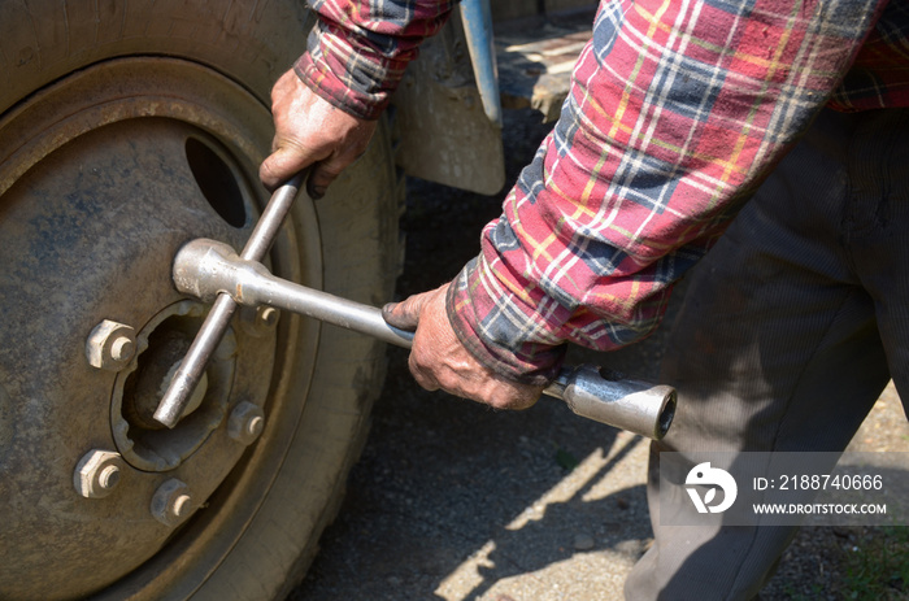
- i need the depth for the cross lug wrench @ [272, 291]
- around 43.9 in
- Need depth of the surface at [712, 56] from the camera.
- around 35.3 in
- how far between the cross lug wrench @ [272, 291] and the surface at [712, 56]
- around 16.0 in
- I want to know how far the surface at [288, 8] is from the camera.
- around 49.0 in
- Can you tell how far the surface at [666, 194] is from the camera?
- around 36.7 in
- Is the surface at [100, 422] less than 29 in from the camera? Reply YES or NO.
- NO
